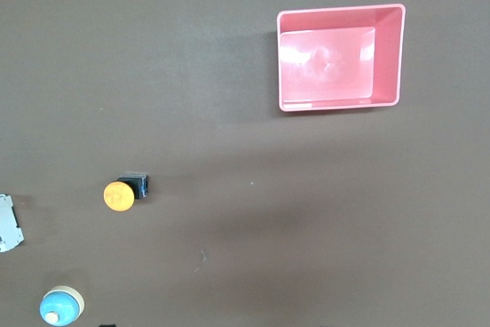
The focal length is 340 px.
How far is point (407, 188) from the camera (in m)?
0.517
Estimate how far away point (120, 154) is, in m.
0.501
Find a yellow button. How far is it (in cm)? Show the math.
Position in the image: (119, 194)
Opposite edges: (119, 181), (119, 211)
Size in the image = 211 − 181 = 30 px
Physical size ≈ 3.8 cm
Depth = focal length × physical size / size in the image = 340 × 3.8 / 30 = 43.1 cm
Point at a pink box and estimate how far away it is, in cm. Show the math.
Position in the image: (340, 54)
Opposite edges: (279, 61), (401, 54)
Size in the image = √((401 − 279)² + (61 − 54)²) = 122 px
Physical size ≈ 15.1 cm
Depth = focal length × physical size / size in the image = 340 × 15.1 / 122 = 42.1 cm
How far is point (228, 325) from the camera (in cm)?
59.0
